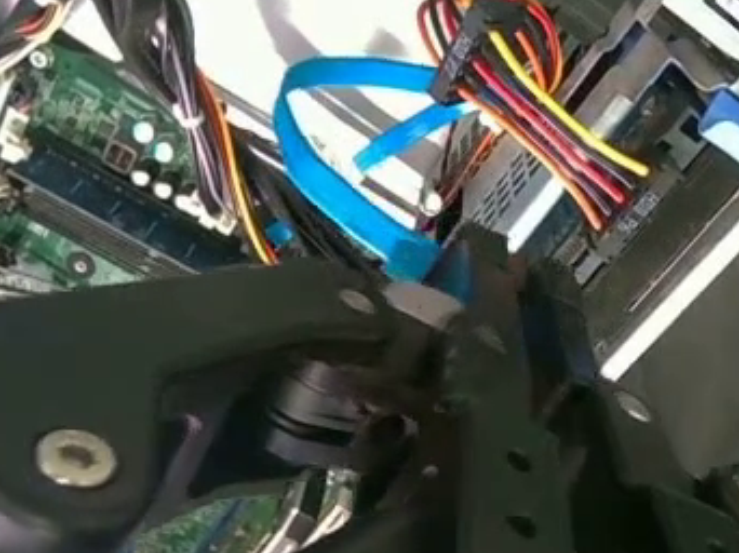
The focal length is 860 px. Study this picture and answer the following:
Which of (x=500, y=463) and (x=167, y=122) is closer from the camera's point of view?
(x=500, y=463)

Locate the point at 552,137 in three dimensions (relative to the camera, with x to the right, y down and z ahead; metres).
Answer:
(0.038, -0.029, 0.178)

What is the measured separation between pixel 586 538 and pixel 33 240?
30.8 centimetres

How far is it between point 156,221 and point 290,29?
8.8 cm

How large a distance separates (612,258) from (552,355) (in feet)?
0.205

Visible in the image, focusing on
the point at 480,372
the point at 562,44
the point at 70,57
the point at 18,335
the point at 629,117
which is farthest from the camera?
the point at 70,57

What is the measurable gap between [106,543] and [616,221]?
14.3 cm

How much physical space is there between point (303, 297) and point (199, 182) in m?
0.189

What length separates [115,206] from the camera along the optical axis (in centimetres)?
33.1

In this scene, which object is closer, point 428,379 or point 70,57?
point 428,379

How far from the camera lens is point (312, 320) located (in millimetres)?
107

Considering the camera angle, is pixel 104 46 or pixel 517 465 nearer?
pixel 517 465

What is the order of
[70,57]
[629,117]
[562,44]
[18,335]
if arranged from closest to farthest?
1. [18,335]
2. [629,117]
3. [562,44]
4. [70,57]

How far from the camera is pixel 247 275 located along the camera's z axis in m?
0.111

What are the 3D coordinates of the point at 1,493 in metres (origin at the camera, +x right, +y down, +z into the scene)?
(-0.028, 0.017, 0.068)

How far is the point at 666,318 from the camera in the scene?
0.197 m

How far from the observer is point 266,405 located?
4.27 inches

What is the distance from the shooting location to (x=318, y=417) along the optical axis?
111mm

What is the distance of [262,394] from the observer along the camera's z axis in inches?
4.22

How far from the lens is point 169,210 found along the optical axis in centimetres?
33.9

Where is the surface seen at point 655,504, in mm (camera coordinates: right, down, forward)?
(34, 27, 96)

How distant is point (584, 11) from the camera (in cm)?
15.3
